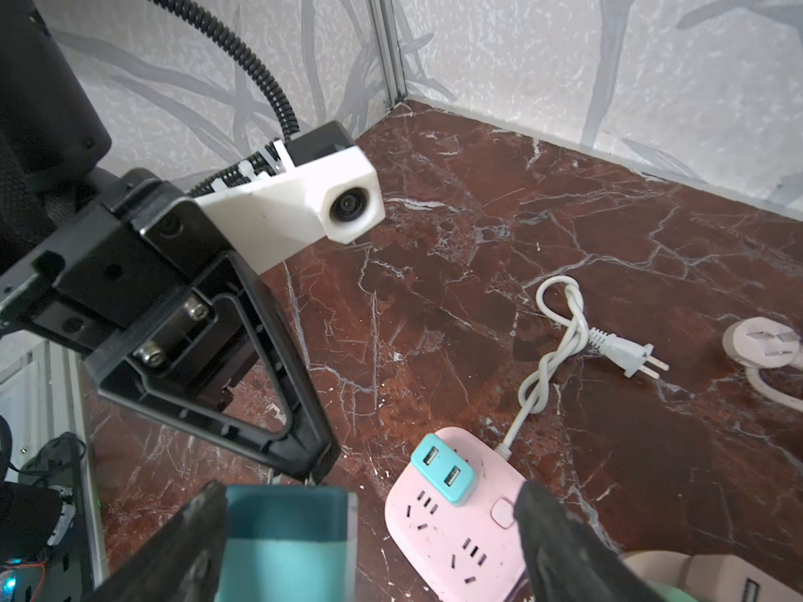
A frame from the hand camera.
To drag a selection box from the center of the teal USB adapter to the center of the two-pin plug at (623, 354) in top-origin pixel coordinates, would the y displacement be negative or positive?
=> negative
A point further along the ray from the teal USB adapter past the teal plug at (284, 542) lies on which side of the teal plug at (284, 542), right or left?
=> left
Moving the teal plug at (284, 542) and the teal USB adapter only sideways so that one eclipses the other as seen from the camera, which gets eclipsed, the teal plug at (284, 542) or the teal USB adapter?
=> the teal USB adapter
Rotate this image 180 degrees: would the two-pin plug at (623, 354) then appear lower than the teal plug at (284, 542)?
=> yes
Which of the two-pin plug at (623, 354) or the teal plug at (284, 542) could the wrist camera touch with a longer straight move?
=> the two-pin plug
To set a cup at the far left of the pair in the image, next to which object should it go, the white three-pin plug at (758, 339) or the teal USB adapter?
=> the teal USB adapter
